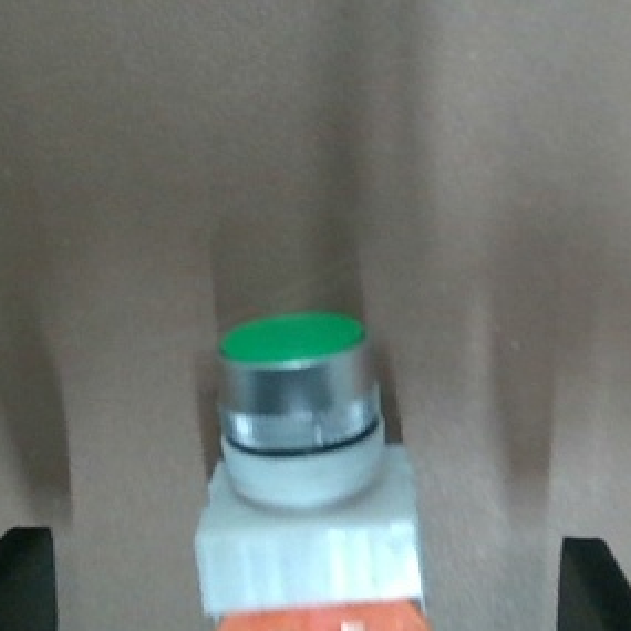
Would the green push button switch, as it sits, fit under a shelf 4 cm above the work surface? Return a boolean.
True
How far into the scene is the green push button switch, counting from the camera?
14.6 cm.
